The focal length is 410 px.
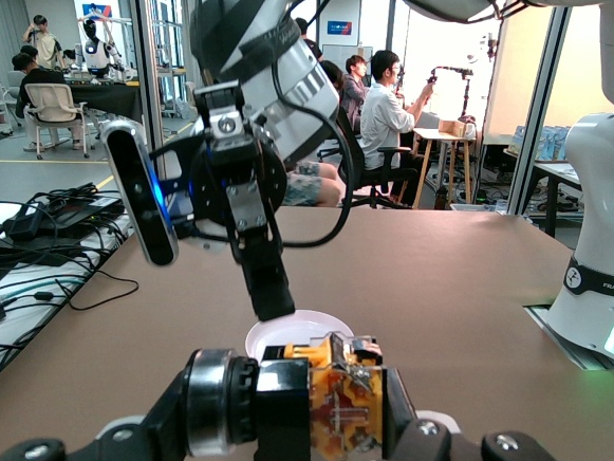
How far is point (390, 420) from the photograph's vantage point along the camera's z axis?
0.125m

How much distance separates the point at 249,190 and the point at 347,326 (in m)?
0.527

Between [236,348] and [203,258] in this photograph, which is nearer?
[236,348]

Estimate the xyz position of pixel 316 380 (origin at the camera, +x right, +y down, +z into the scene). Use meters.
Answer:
(0.003, 0.048, 0.131)

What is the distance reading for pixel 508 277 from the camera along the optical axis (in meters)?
0.962

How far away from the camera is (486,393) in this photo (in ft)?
2.020

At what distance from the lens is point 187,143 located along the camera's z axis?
28.4cm

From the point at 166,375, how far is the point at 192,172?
474 millimetres

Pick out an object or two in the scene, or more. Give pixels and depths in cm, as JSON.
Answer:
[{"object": "orange switch", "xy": [333, 401], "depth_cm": 13.0}]

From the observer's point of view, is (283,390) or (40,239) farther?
(40,239)

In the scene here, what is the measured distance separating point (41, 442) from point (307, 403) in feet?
0.237

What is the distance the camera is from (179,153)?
284 millimetres

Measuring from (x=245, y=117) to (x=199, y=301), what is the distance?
62.5 cm

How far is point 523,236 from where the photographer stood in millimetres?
1210

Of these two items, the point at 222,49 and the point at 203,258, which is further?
the point at 203,258

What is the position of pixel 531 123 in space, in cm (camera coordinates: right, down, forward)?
(71.9, -34.5, 129.3)

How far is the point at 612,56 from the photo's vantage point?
466 mm

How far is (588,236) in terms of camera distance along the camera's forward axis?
68.3 cm
